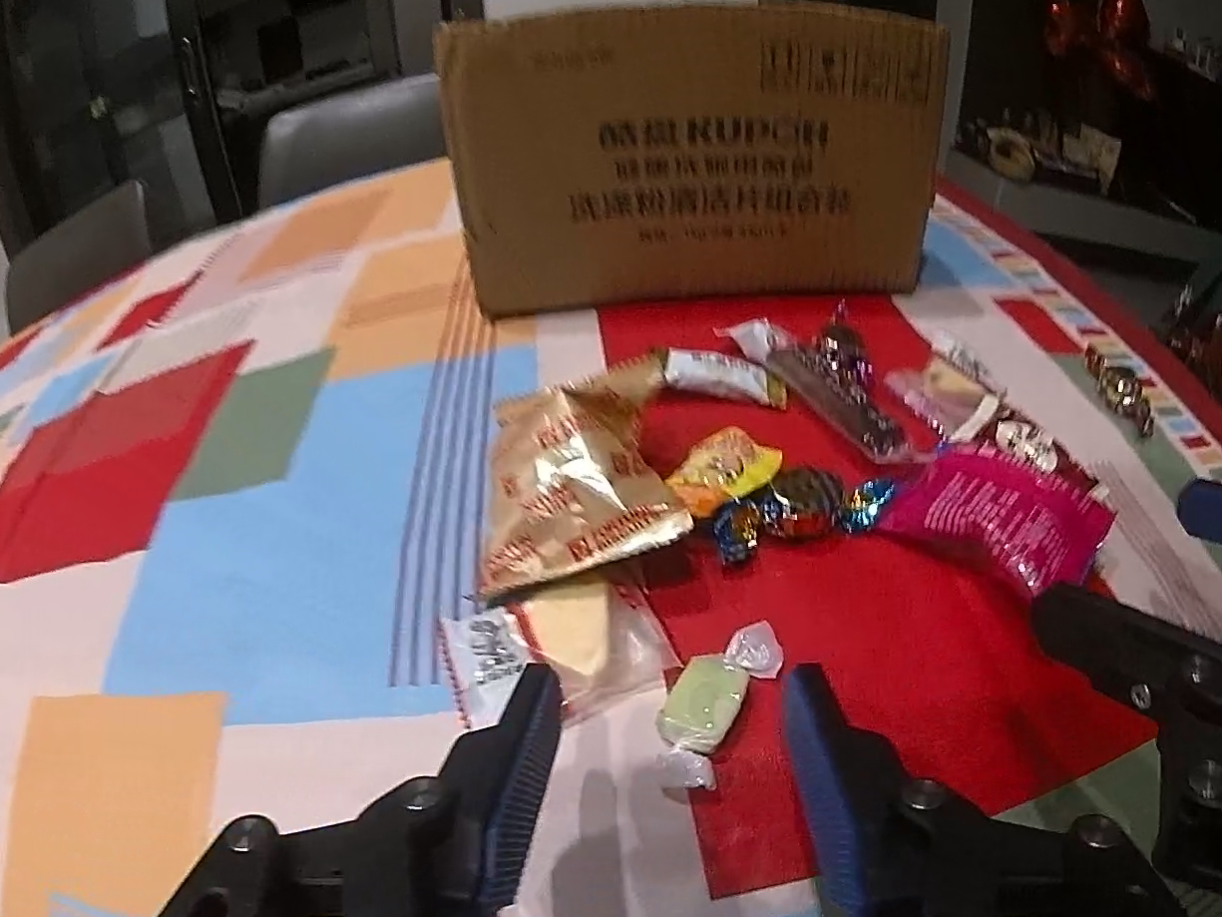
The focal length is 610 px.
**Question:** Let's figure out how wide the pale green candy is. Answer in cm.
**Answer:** 1.7 centimetres

